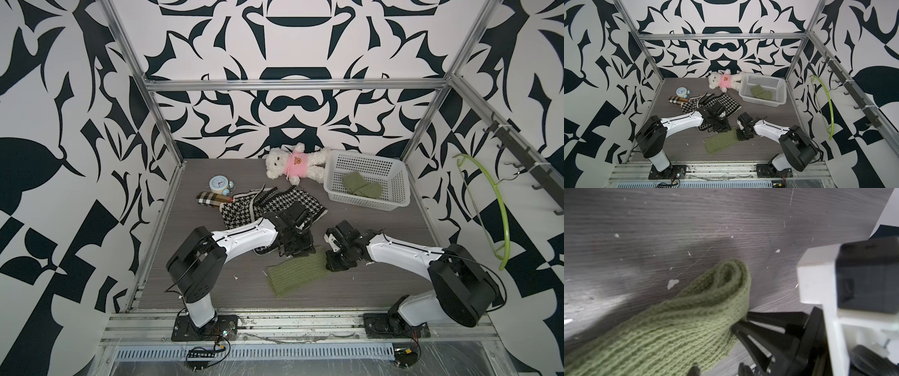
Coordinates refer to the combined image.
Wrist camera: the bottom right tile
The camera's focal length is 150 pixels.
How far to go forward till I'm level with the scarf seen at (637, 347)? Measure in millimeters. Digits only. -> 22
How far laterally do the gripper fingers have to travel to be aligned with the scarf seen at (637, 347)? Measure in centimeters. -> left by 6.0
